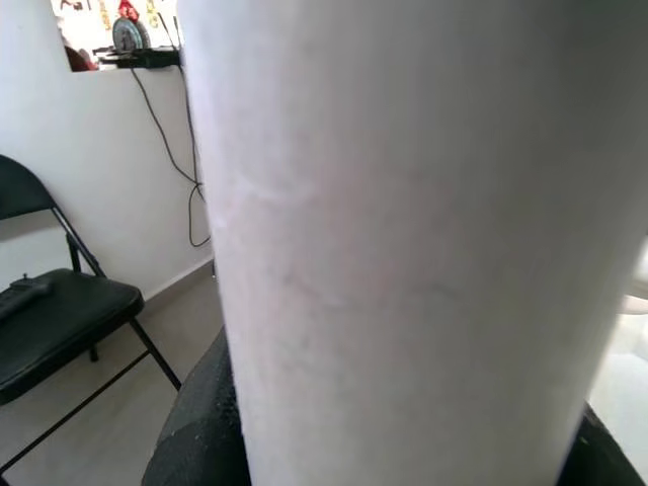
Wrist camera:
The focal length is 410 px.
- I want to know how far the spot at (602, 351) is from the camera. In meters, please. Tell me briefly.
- The range from the camera to the spot at (602, 351) is 0.064 m.
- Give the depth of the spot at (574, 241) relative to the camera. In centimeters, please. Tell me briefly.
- From the lens, the spot at (574, 241) is about 5.2 cm away.
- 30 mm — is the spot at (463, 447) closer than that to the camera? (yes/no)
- No.
